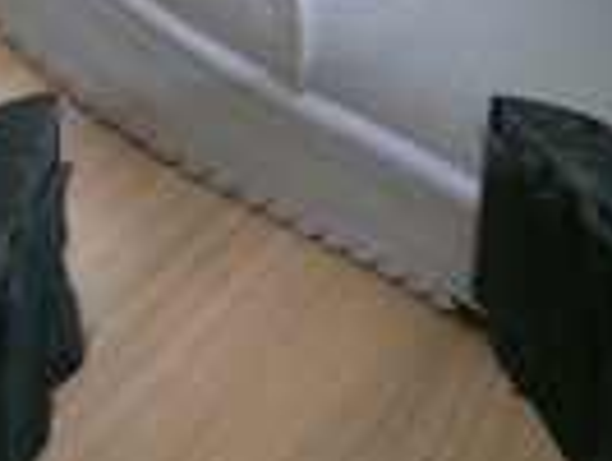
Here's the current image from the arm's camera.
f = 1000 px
The point at (333,306) closer than 10 cm to the lens? True or false? -> false
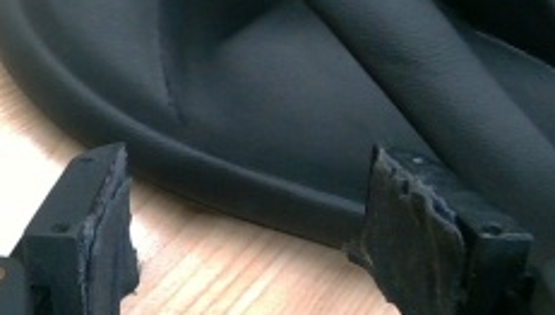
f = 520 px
The point at (315,140) closer than 8.5 cm to the lens? True or false? -> false
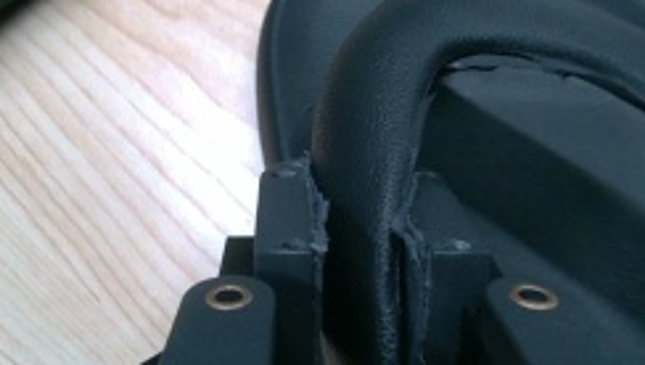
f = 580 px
The point at (11,199) closer than 9 cm to the lens? True or false? -> false
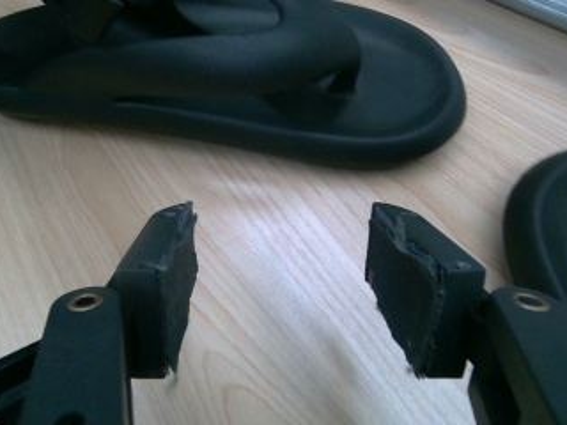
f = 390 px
The point at (250,105) closer than 9 cm to the lens? True or false? -> false
